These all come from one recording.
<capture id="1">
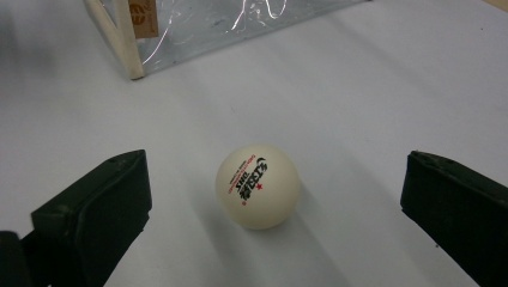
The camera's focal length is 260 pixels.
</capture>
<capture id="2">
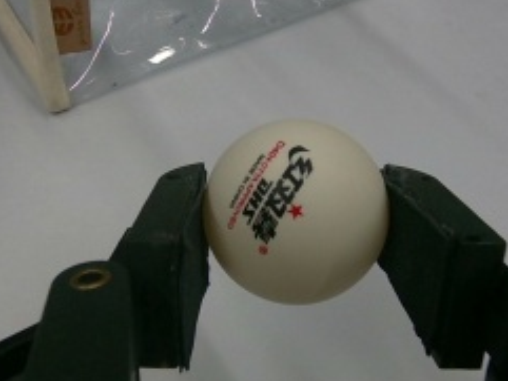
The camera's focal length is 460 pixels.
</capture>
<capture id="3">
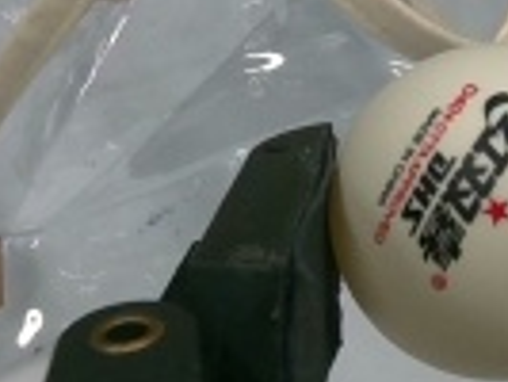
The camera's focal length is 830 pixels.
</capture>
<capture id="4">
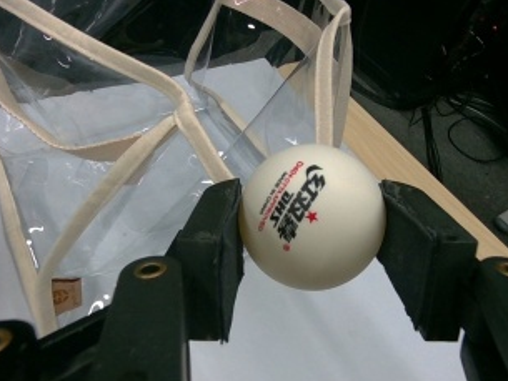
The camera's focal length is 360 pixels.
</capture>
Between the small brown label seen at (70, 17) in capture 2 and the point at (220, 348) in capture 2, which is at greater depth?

small brown label seen at (70, 17) in capture 2

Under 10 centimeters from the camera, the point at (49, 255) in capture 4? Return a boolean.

False

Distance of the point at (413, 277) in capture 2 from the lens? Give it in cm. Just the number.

8.1

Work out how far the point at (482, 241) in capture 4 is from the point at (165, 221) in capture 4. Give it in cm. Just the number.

34.8

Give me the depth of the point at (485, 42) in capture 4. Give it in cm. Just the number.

153.1

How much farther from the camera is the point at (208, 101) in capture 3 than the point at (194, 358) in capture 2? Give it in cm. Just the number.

19.7

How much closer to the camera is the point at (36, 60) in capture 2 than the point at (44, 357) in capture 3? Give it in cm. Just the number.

6.3

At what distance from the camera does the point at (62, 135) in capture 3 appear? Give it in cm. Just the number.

35.3

